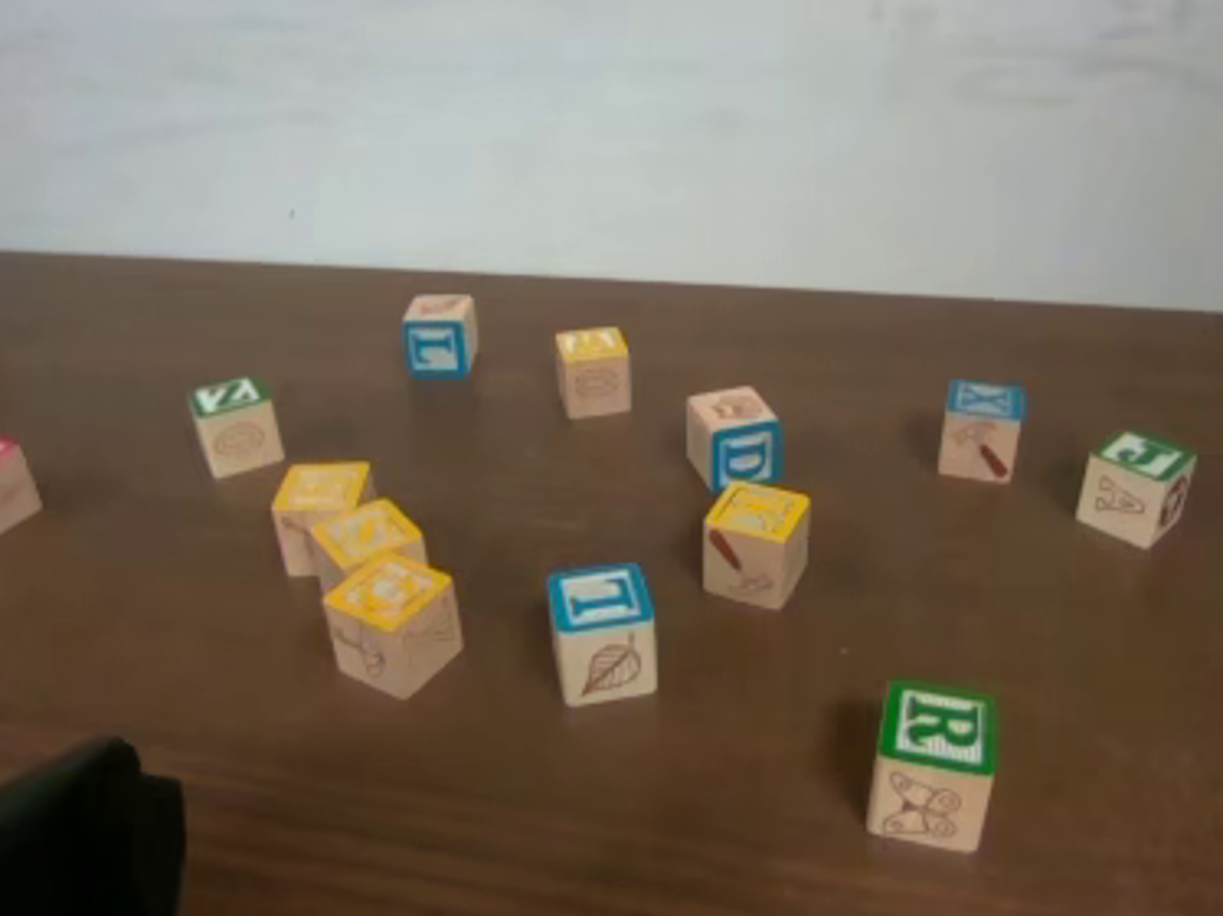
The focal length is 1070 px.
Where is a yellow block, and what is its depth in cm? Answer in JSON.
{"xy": [757, 511], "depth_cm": 38.2}
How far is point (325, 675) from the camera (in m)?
0.36
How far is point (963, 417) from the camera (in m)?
0.45
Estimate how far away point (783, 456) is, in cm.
47.7
